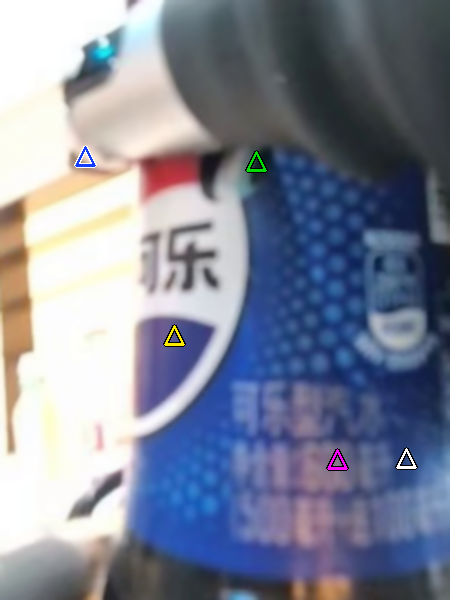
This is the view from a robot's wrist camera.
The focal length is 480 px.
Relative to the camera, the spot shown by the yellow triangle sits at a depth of 63 mm.
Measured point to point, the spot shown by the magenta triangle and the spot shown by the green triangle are 36 mm apart.
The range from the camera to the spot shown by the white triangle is 58 mm.
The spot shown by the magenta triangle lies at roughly 57 mm from the camera.
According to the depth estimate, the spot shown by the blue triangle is 74 mm from the camera.
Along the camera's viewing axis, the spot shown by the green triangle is 59 mm out.
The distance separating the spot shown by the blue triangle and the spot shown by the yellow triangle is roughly 34 mm.
